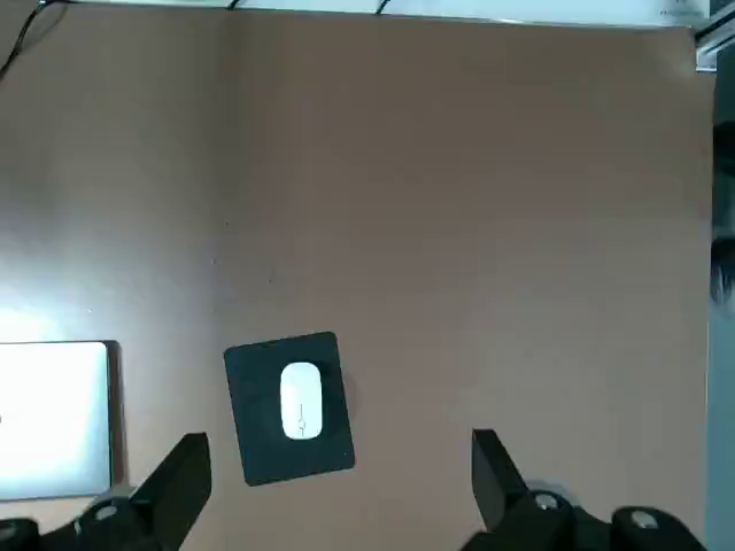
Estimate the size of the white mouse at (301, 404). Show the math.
Physical size ≈ 10.7 cm
Opposite edges: (301, 362), (301, 439)
Size in the image = 439 - 362 = 77 px
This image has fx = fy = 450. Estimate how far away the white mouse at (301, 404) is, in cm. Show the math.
Distance = focal length · physical size / size in the image = 450 · 10.7 / 77 = 62.5 cm
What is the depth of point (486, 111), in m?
0.670
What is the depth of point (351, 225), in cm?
65.6
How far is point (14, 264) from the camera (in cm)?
61.4
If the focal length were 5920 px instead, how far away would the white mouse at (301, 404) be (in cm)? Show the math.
Distance = focal length · physical size / size in the image = 5920 · 10.7 / 77 = 822.6 cm
